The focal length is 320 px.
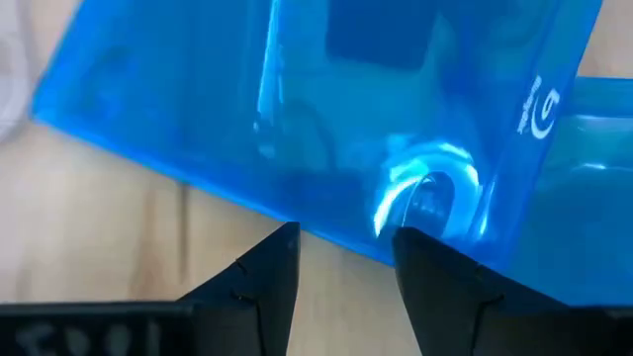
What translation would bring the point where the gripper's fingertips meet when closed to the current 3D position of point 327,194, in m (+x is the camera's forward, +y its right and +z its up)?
(0.041, -0.006, 0.013)

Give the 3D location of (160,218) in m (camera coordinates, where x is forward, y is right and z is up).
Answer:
(0.131, -0.065, -0.015)

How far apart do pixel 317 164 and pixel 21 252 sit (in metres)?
0.124

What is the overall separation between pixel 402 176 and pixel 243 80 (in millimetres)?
88

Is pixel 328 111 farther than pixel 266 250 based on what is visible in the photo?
Yes

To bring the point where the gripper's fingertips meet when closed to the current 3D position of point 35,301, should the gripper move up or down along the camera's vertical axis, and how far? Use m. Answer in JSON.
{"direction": "down", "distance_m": 0.027}

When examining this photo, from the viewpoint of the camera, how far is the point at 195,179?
0.456 ft

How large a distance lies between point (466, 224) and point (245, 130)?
112mm

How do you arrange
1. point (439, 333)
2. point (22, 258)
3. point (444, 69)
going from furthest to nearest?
point (444, 69) → point (22, 258) → point (439, 333)

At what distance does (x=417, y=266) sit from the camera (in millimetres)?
84

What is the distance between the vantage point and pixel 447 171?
15.1 centimetres

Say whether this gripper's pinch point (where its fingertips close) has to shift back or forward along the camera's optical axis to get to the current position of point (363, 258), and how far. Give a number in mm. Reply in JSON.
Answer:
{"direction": "forward", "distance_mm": 32}

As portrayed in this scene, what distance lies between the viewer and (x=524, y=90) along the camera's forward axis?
0.517 ft

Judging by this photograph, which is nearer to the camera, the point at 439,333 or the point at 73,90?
the point at 439,333

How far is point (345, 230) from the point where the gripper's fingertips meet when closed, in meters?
0.037

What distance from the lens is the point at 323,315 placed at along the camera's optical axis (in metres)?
0.135

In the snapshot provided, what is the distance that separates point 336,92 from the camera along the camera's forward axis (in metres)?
0.155

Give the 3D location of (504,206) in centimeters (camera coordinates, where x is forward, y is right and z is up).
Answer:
(15.2, 8.8, -1.2)

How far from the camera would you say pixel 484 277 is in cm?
6.8

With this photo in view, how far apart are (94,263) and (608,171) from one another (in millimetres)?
243

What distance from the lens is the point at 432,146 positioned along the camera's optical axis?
15.2 cm

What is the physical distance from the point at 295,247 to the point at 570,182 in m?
0.152

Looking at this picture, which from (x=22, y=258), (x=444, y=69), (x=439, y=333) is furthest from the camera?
(x=444, y=69)

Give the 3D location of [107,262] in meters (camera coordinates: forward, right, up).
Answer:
(0.127, -0.085, -0.033)

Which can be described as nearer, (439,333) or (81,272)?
(439,333)

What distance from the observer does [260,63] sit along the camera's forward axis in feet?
0.496

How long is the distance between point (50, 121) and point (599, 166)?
0.256m
